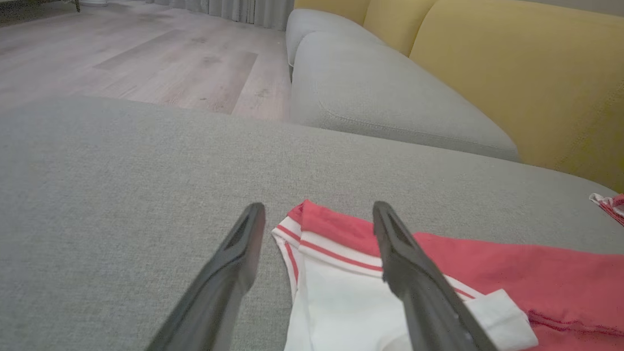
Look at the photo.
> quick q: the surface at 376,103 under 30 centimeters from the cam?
no
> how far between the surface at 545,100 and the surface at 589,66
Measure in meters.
0.111 meters
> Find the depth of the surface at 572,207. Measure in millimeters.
363 millimeters
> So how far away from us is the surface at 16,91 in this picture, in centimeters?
103.5 centimeters
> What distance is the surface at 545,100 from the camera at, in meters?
0.691 meters
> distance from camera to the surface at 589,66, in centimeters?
60.0 centimeters
